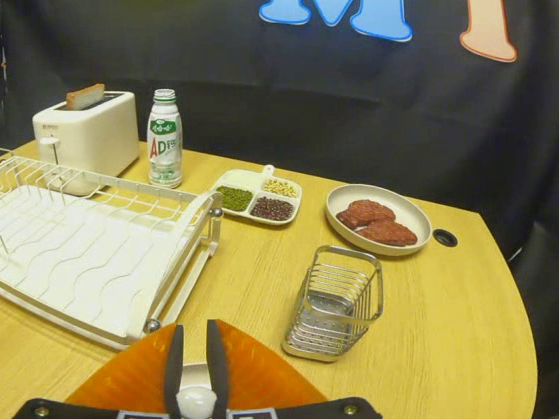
> Along the viewing direction, how far away is the spot at pixel (x=389, y=130)? Round it. Tell me briefly.
About 29 inches from the camera.
> Tell me the distance from the viewpoint to the white dish rack at (x=61, y=249). Round it. Answer in a sentence.
That's 15 inches.
> Give a pixel on the toaster, and its distance along the optical axis in inches.
(x=86, y=132), 17 inches
> Locate the bottle with one point.
(x=164, y=138)
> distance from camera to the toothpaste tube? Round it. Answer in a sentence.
This image doesn't seem to have a toothpaste tube in it.
> Locate a divided tray and estimate the distance from the camera (inches).
(x=259, y=198), 23 inches
